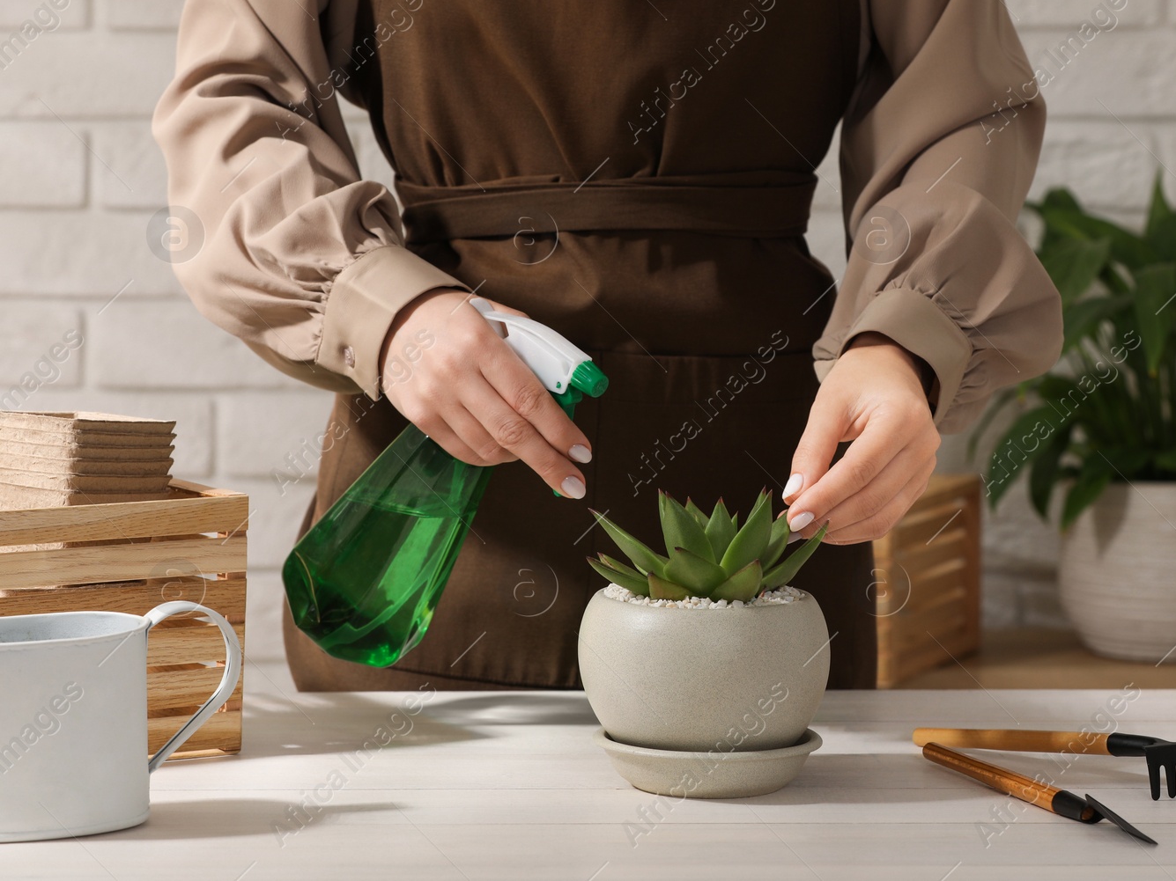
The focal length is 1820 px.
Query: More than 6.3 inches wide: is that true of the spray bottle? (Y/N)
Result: N
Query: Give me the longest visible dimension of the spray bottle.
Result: 9.9 inches
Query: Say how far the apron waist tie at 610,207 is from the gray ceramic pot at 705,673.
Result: 18.3 inches
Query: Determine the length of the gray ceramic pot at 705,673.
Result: 5.3 inches
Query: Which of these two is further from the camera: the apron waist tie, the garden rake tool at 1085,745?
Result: the apron waist tie
